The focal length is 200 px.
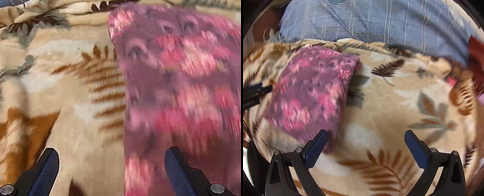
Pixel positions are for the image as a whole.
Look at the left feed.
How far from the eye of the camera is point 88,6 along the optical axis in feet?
1.24

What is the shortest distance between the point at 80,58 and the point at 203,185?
0.883 ft

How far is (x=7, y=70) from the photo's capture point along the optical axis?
29.8 centimetres

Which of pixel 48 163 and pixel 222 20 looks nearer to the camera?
pixel 48 163

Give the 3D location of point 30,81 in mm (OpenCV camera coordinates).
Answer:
(-142, -26, 286)

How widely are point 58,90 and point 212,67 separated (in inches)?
7.90

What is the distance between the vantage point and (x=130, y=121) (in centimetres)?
17.3

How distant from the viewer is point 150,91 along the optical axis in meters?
0.18

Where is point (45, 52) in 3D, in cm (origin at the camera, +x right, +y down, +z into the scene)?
(-13.6, -8.4, 33.2)

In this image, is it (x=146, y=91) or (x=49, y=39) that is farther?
(x=49, y=39)

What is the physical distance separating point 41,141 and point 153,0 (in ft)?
1.14

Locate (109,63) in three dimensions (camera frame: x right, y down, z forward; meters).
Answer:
(-0.015, -0.050, 0.284)

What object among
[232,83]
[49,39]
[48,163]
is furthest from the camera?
[49,39]

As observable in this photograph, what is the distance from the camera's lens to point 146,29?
218 mm

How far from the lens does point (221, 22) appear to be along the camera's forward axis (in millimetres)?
223

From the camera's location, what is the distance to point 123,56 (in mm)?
206

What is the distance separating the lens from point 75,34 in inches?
14.09

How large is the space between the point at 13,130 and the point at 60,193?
96 mm

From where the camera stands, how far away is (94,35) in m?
0.35

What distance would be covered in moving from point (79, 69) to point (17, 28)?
0.691 ft

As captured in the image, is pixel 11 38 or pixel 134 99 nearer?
pixel 134 99

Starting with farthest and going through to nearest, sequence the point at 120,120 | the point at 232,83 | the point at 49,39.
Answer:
the point at 49,39
the point at 120,120
the point at 232,83

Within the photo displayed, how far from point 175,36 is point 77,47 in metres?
0.18
